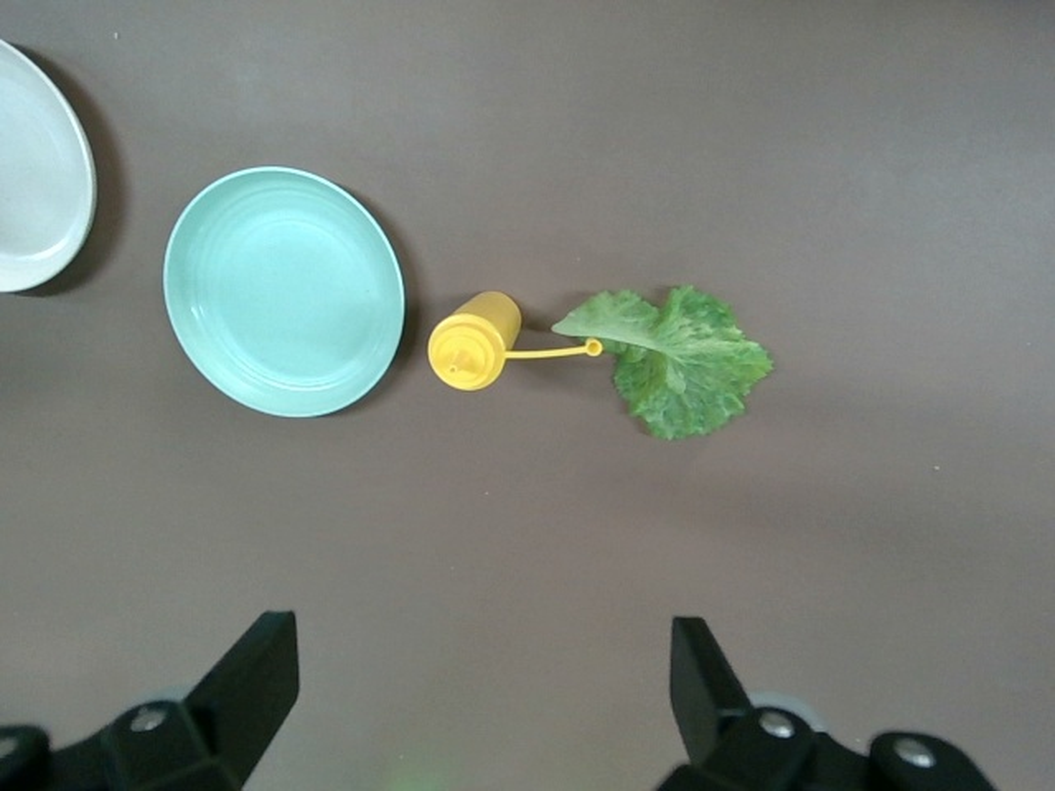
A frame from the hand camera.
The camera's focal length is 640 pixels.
> To look directly at the leaf, should a person sharing the camera's viewpoint turn right or left?
right
> Turn the picture a full 360 degrees. Is the yellow squeeze bottle at pixel (470,345) now to the right or left of the leaf?
left
